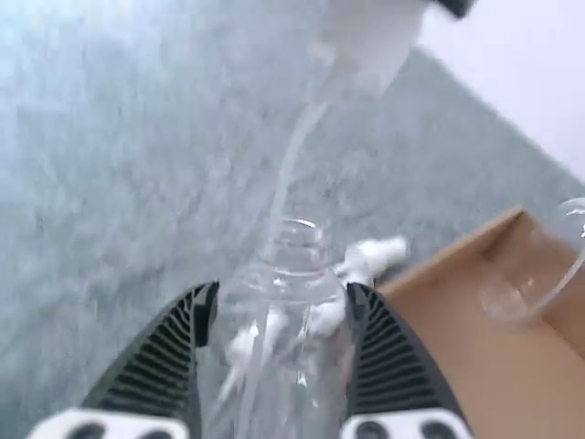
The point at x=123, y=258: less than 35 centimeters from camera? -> Yes.
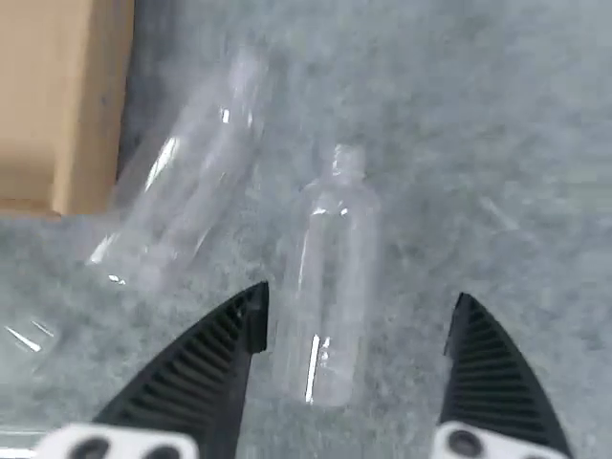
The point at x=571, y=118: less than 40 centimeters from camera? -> Yes.
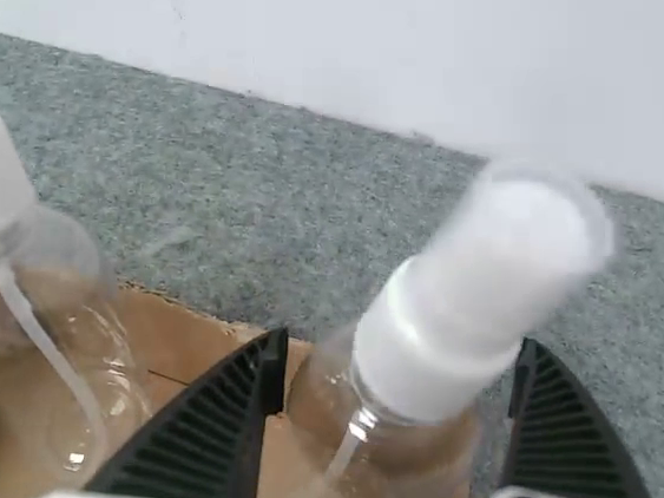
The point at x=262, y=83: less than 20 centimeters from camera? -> No.
